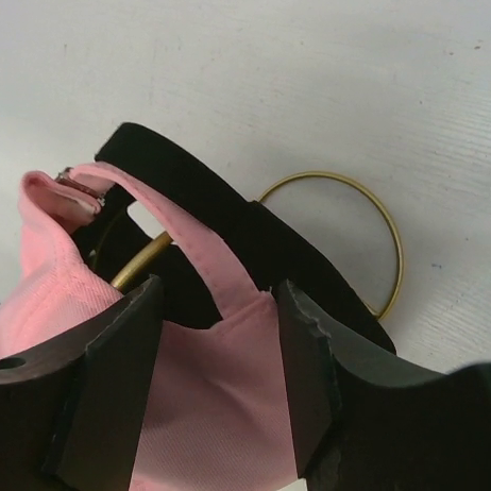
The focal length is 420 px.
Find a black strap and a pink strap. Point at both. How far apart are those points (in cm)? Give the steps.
Black strap: pixel (202, 192), depth ≈ 14.2 cm
Pink strap: pixel (233, 289), depth ≈ 13.9 cm
Difference across the image ≈ 3.4 cm
Depth difference = 14.2 - 13.9 = 0.3 cm
Straight-line distance = √(difference across the image² + depth difference²) = √(3.4² + 0.3²) = 3.4 cm
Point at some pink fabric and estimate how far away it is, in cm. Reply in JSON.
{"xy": [217, 432], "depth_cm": 13.7}
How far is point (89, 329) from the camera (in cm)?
9.6
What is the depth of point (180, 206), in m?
0.14
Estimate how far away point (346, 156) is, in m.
0.32
